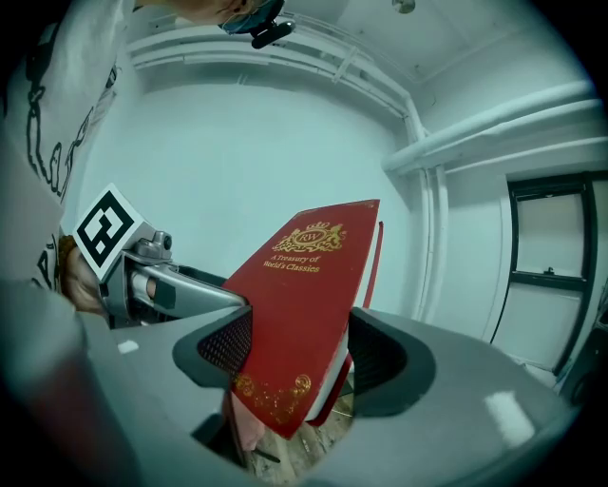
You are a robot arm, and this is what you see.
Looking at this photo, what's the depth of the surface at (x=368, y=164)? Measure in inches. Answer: 54.6in
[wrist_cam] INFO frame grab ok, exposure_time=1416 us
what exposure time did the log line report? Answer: The log line reported an exposure time of 1416 us.
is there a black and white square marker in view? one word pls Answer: Yes
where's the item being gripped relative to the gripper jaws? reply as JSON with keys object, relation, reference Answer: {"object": "red book", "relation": "between", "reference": "gripper jaws"}
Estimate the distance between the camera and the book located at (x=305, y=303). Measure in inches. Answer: 4.0in
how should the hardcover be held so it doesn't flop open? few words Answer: Clamp both covers firmly near the spine
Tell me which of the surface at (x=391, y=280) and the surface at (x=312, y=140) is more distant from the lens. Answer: the surface at (x=391, y=280)
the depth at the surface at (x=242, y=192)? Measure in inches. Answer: 40.7in
